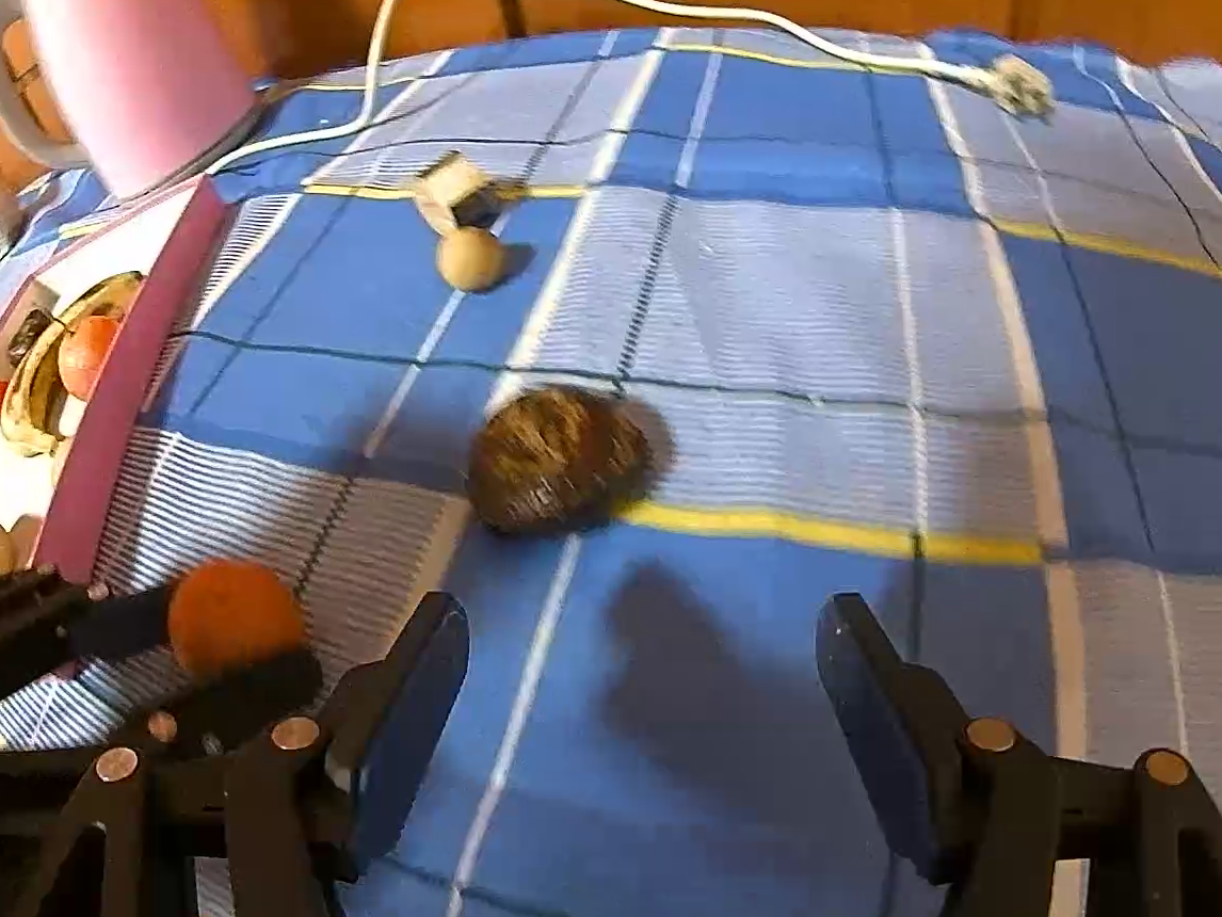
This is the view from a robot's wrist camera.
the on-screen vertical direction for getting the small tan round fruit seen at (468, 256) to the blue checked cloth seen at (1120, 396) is down
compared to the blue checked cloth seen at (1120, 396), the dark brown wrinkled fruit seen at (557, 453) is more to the left in this shot.
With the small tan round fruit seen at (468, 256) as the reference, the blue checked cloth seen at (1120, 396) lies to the right in the picture.
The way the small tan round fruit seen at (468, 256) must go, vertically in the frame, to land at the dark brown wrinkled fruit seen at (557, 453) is down.
